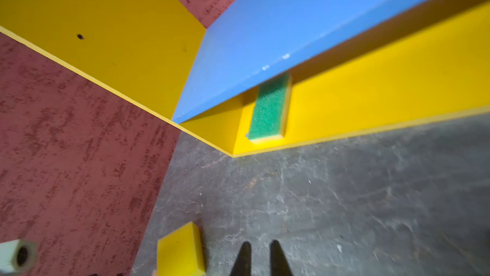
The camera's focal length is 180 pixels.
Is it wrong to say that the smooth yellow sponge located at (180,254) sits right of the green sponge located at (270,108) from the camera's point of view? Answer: yes
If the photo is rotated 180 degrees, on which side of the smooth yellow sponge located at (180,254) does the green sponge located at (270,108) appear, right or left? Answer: left
